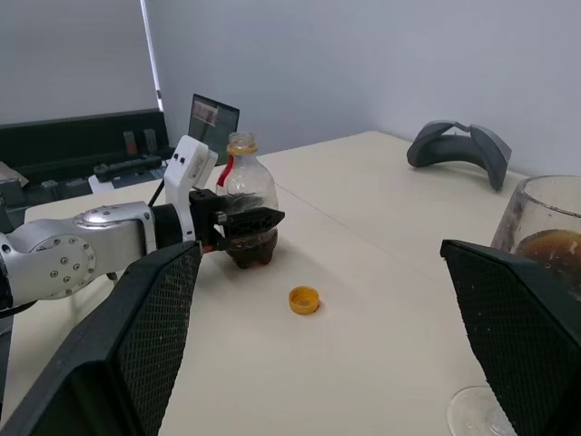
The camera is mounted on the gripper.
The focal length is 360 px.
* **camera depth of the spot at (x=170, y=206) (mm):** 339
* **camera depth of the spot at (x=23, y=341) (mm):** 322
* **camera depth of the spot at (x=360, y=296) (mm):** 367
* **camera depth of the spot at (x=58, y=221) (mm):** 289
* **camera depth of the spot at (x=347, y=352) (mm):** 309
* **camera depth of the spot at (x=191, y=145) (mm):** 333
